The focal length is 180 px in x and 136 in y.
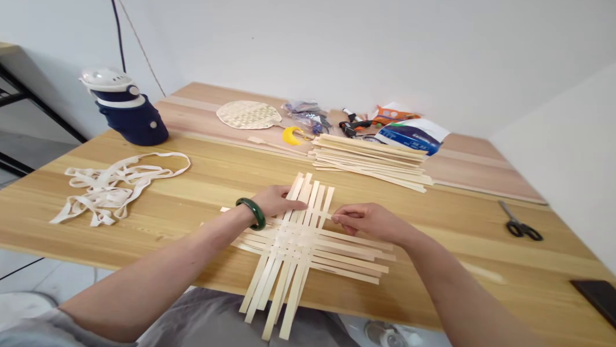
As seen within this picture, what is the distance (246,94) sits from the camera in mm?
690

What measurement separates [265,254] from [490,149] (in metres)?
1.028

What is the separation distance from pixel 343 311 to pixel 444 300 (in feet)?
0.429

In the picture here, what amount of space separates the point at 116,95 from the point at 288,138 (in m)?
0.388

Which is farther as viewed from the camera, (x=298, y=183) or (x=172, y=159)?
(x=172, y=159)

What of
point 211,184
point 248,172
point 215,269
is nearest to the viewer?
point 215,269

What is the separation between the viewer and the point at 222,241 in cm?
21.2

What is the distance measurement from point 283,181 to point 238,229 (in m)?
0.208

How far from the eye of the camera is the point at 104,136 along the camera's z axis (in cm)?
40.7

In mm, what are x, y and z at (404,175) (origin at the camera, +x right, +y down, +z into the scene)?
(261, 12, 543)

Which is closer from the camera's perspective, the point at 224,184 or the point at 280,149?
the point at 224,184

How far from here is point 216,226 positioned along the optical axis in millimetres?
210

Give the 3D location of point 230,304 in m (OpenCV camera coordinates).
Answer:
(-0.118, 0.267, 0.246)

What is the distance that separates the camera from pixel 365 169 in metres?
0.525

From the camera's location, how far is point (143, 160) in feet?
1.248

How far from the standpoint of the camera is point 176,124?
50.3cm

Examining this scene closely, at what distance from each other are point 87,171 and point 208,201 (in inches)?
10.12

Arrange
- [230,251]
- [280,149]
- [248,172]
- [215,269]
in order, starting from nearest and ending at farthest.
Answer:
1. [215,269]
2. [230,251]
3. [248,172]
4. [280,149]

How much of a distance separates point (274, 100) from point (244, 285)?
0.739 metres

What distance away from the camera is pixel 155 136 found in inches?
15.71

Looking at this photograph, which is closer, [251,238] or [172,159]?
[251,238]

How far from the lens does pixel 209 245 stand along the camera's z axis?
0.648 feet

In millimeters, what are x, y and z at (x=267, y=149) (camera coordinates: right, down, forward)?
(-111, -86, 498)
